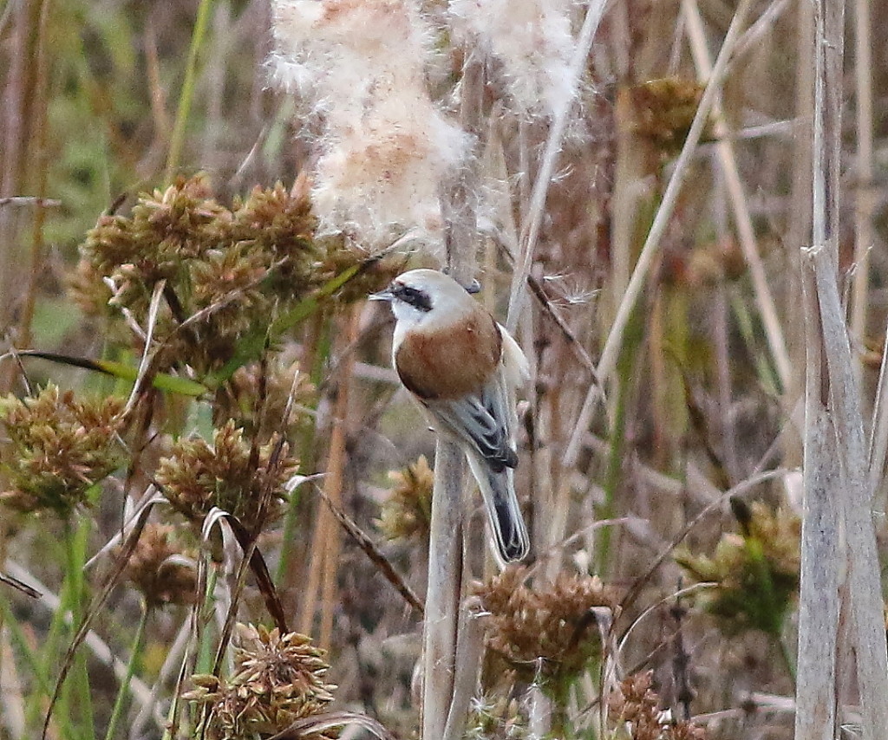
Between the bird seen at column 463, row 386 and the brown seed cluster seen at column 212, row 268, the distance is 12.0 cm.
The breadth of the bird seen at column 463, row 386 is about 3.9 cm.
Along its longest axis, the brown seed cluster seen at column 212, row 268 measures 9.7 cm.
